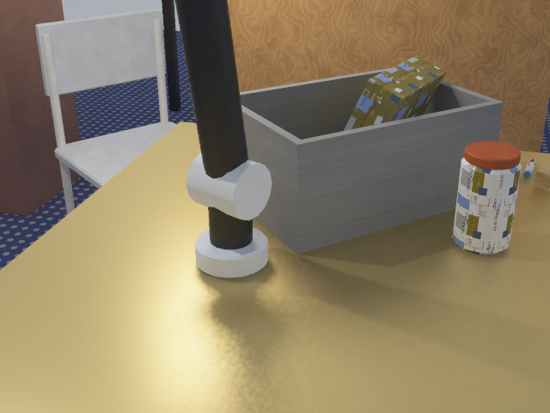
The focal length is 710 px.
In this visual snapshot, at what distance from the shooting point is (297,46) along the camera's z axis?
1.793 metres

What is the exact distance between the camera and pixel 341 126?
4.237ft

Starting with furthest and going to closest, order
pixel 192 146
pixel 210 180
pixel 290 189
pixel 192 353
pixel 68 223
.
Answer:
pixel 192 146 → pixel 68 223 → pixel 290 189 → pixel 210 180 → pixel 192 353

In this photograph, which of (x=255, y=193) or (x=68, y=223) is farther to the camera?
(x=68, y=223)

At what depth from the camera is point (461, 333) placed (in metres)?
0.850

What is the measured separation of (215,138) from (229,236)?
144mm

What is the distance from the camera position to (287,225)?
1033mm

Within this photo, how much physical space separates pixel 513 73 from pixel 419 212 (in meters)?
0.731

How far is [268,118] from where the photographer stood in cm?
120.7

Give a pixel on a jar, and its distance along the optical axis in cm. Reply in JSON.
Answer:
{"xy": [486, 197], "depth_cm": 97.9}

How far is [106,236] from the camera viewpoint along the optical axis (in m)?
1.081

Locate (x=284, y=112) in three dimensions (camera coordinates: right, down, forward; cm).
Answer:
(1.6, -16.3, 121.8)

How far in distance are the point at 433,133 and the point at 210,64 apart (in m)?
0.397

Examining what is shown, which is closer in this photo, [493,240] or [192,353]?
[192,353]

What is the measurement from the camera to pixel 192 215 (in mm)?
1143

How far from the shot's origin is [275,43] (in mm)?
1804

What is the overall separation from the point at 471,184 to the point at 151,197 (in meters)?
0.534

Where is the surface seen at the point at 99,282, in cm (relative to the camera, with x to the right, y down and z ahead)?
(-23.9, 10.4, 96.0)
